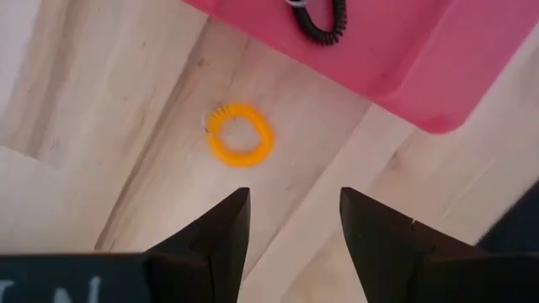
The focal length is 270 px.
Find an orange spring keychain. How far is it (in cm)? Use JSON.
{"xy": [237, 158], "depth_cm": 22.2}
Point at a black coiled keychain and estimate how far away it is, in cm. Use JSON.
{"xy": [326, 38], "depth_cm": 19.3}
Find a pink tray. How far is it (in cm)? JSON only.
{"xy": [419, 55], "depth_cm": 21.0}
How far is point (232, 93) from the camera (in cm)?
20.7
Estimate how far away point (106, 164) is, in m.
0.216
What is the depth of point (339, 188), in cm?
24.6
